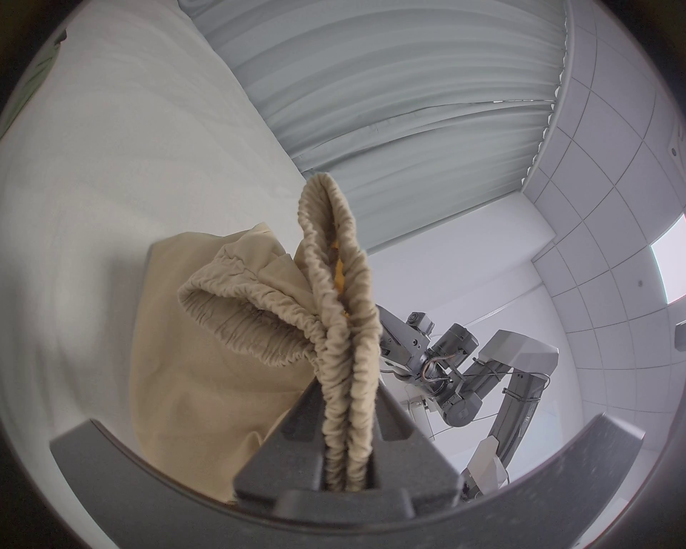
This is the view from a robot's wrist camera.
the spot at pixel <488, 379> observed depth (cm): 23.2
the spot at pixel <354, 105> distance to camera (cm): 82.2
distance from camera to the spot at pixel <484, 325> (cm): 211.8
measured depth of the spot at pixel <252, 163> (cm): 44.5
depth at the spot at pixel <398, 156> (cm): 115.4
distance camera to the spot at pixel <480, 171> (cm): 139.4
depth reading for the spot at pixel <416, 262> (cm): 201.0
